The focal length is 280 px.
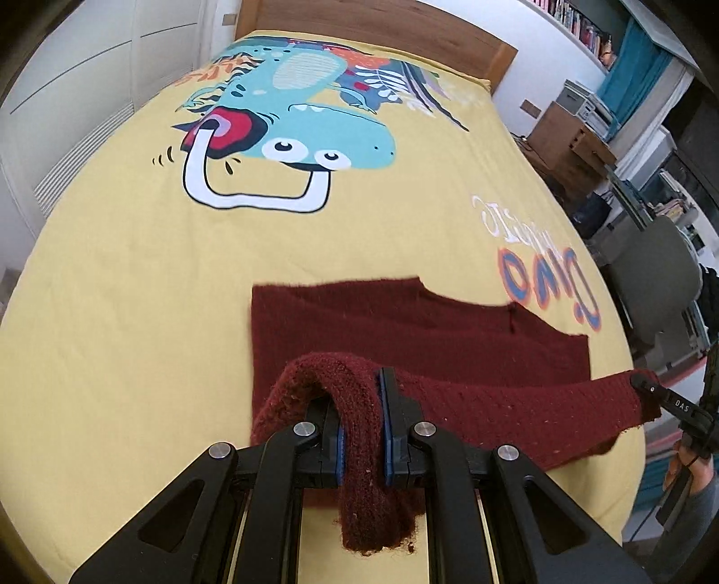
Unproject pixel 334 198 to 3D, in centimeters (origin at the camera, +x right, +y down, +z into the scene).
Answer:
(-4.0, -15.3, 38.5)

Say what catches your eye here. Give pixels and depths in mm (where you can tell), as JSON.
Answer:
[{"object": "wooden headboard", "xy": [359, 22]}, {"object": "yellow bedspread", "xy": [134, 279], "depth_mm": 246}, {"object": "wooden cabinet", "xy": [566, 139], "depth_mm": 1173}, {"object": "dark red knitted sweater", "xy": [417, 327], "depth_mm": 300}]

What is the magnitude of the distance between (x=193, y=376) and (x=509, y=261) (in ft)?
1.604

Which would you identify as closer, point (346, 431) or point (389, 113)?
point (346, 431)

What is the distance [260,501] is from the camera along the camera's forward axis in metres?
0.048

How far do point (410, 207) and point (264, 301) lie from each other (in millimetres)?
281

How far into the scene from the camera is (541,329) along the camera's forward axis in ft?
1.168

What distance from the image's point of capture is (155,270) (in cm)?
25.9

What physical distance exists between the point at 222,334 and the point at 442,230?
1.136 ft

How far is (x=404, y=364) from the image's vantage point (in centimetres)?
27.7

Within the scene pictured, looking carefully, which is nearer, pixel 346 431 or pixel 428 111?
pixel 346 431

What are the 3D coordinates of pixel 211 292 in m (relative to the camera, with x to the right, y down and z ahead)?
(-0.162, -0.011, 0.269)

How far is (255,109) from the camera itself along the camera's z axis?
1.573 ft

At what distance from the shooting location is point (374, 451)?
7.5 centimetres

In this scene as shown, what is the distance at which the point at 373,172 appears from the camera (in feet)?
1.476

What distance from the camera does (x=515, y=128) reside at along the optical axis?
145.6 cm

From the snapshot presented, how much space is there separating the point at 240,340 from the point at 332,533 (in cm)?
20.5
